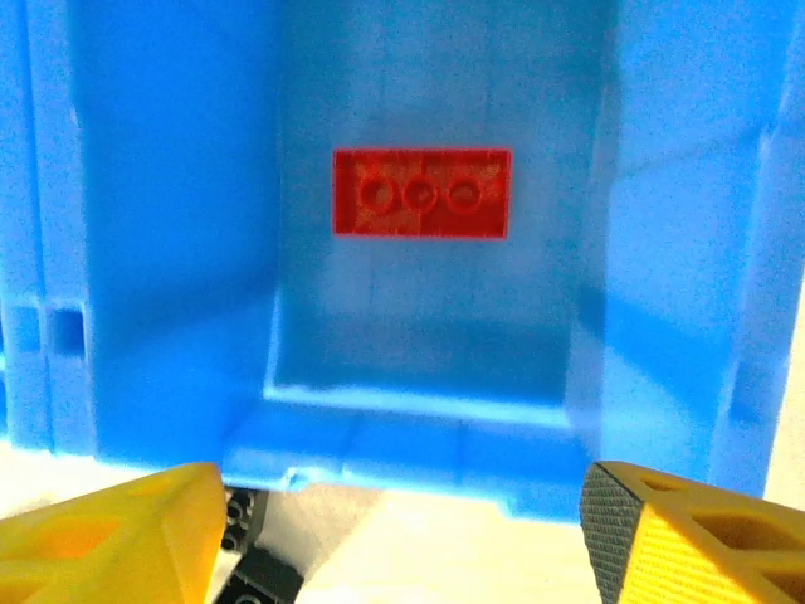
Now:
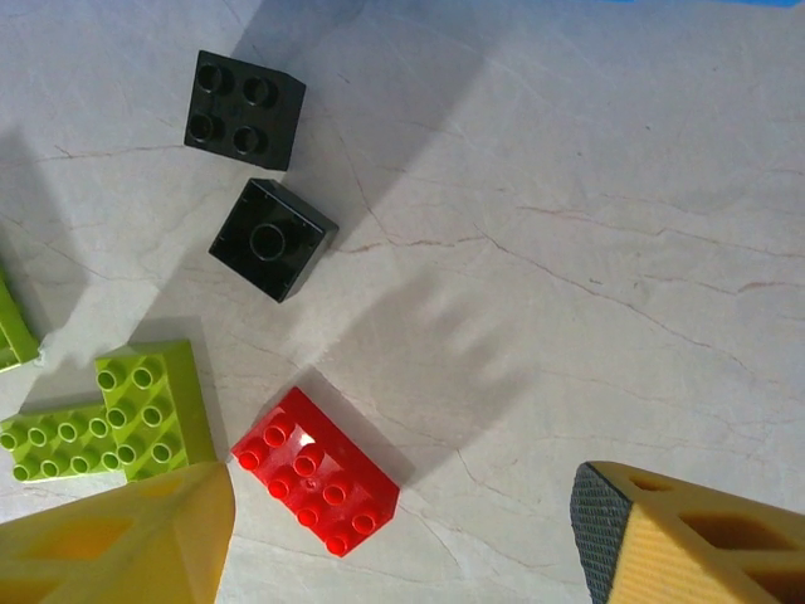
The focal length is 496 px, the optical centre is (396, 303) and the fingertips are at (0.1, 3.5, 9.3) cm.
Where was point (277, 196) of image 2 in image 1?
[251, 584]
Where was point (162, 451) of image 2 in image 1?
out of view
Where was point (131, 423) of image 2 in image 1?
out of view
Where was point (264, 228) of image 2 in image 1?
[244, 601]
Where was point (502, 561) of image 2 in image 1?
out of view
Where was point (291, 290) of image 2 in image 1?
out of view
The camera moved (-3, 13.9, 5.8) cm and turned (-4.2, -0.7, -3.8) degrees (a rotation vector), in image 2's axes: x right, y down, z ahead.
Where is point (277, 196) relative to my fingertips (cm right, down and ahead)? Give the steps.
Match in image 1: (251, 584)
Lens distortion: small
Without the rotation = (251, 584) rotated by (4.2, 0.7, 3.8) degrees = (246, 527)
Disparity in y = 527 - 196 = 331 px
Pixels from centre = 527 - 303 = 224 px
Depth = (focal length × move down - pixels from centre × move ahead) / disparity = (496 × 13.9 - 224 × 5.8) / 331 = (6894.4 - 1299.2) / 331 = 5595.2 / 331 = 16.9 cm
Right of the camera = (x - centre x) × depth / focal length = (277 - 396) × 16.9 / 496 = -4.1 cm
Down from the camera = (y - centre y) × depth / focal length = (196 - 303) × 16.9 / 496 = -3.6 cm
From the fingertips = (right, down, depth) - fingertips = (-4.1, -3.6, 16.9) - (0.1, 3.5, 9.3) = (-4.2, -7.1, 7.6) cm
Between the fingers? no
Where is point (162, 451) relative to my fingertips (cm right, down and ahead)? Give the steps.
Match in image 1: out of view, so can't triangulate
Depth by eye ≈ 20.0 cm
Right of the camera = (x - centre x) × depth / focal length = (162 - 396) × 20.0 / 496 = -9.4 cm
Down from the camera = (y - centre y) × depth / focal length = (451 - 303) × 20.0 / 496 = 6.0 cm
From the fingertips = (right, down, depth) - fingertips = (-9.4, 6.0, 20.0) - (0.1, 3.5, 9.3) = (-9.5, 2.5, 10.7) cm
Between the fingers? no
